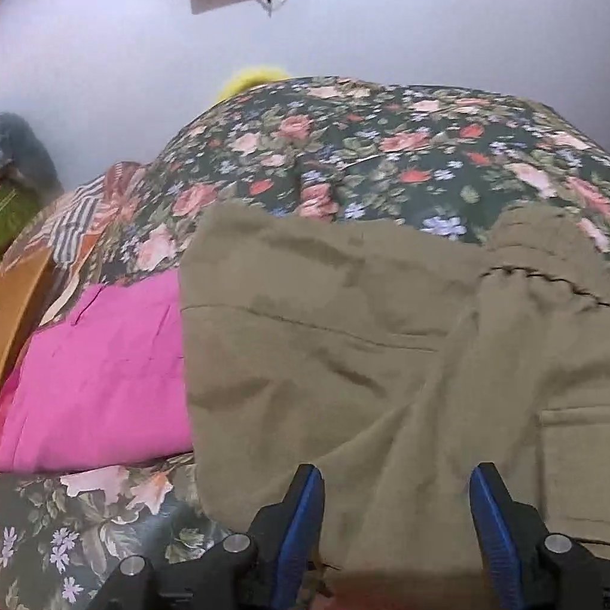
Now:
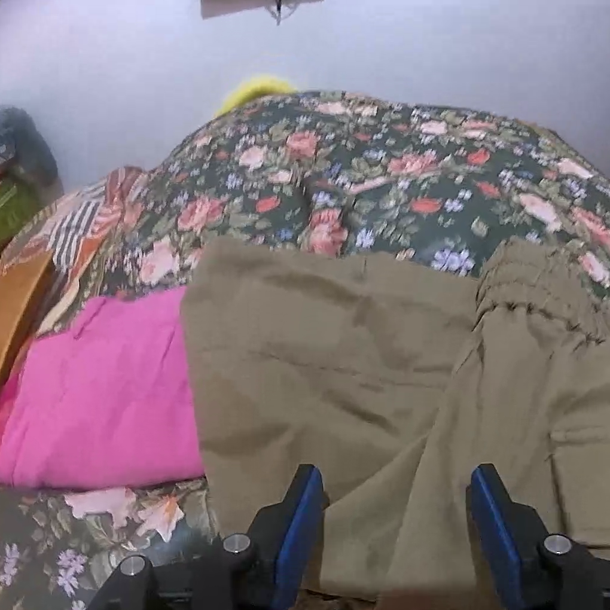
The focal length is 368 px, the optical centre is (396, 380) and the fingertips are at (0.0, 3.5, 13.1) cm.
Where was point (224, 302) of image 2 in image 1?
[221, 263]
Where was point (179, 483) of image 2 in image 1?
[169, 458]
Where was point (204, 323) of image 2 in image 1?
[200, 283]
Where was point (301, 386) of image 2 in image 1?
[291, 345]
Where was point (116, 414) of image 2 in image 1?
[110, 394]
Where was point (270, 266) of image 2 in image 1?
[267, 229]
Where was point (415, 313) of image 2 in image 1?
[409, 276]
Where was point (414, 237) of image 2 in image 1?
[403, 206]
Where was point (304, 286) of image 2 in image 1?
[299, 247]
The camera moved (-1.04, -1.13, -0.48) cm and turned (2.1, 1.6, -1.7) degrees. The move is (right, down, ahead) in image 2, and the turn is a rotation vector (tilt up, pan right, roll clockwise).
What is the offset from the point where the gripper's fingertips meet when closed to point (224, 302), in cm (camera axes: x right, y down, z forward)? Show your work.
In image 1: (221, 263)
Lens distortion: too large to triangulate
Depth by eye ≈ 16.1 cm
Right of the camera ≈ -8.3 cm
Down from the camera ≈ -3.8 cm
From the fingertips = (right, down, depth) - fingertips = (-8.3, -3.8, 16.1) - (0.0, 3.5, 13.1) = (-8.3, -7.3, 3.0) cm
Between the fingers? no
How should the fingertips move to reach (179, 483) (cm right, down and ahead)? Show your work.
In image 1: (169, 458)
Lens distortion: significant, but it mostly cancels in the depth
With the camera's turn undone = (169, 458) rotated by (-2.1, -1.6, 1.7) degrees = (150, 467)
Disparity in x = 150 - 179 = -29 px
Pixels from centre = 150 - 396 = -246 px
Depth = (focal length × move right - pixels from centre × move ahead) / disparity = (368 × (-1.04) - (-246) × (-0.48)) / (-29) = (-382.72 - 118.08) / (-29) = -500.8 / (-29) = 17.3 cm
Right of the camera ≈ -12.1 cm
Down from the camera ≈ 5.7 cm
From the fingertips = (right, down, depth) - fingertips = (-12.1, 5.7, 17.3) - (0.0, 3.5, 13.1) = (-12.1, 2.2, 4.2) cm
Between the fingers? no
